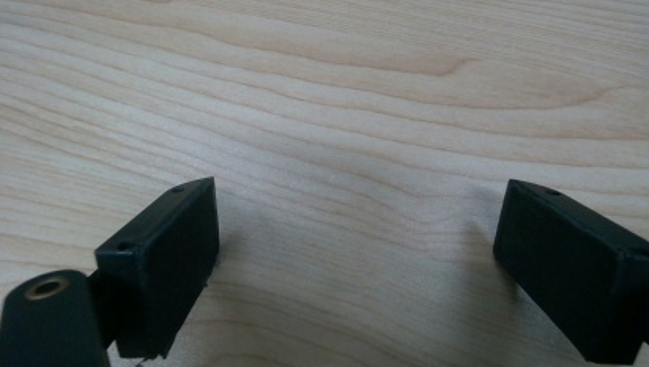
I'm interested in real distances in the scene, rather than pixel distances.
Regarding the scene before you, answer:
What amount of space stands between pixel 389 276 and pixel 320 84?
7.5cm

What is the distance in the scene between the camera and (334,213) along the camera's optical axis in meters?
0.11

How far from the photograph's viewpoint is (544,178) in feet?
0.37

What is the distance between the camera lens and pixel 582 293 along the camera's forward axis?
65 millimetres

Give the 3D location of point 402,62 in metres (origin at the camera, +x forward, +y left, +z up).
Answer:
(0.136, -0.031, 0.048)

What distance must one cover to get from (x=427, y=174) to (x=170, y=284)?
8.2 cm

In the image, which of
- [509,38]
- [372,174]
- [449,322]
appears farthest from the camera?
[509,38]

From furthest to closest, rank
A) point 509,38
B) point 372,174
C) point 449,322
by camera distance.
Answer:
point 509,38
point 372,174
point 449,322

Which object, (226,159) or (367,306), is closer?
(367,306)

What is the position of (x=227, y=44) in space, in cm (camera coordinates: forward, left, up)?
(14.2, 4.0, 5.8)

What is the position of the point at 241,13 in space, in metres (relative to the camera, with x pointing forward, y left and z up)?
(0.151, 0.037, 0.075)

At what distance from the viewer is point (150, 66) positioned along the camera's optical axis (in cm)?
13.6

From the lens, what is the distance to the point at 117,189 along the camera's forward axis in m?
0.11

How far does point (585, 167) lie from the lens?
11.4 centimetres

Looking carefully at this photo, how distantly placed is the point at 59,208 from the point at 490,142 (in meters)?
0.14

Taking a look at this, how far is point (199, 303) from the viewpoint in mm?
94

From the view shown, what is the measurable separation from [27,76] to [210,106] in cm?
7.7

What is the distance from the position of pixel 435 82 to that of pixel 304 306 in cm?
9.5

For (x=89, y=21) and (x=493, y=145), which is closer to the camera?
(x=493, y=145)

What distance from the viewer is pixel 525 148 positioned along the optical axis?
4.62 inches

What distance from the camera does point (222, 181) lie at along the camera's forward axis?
0.11 metres

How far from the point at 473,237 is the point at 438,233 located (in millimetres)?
10

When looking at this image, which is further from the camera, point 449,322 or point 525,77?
point 525,77
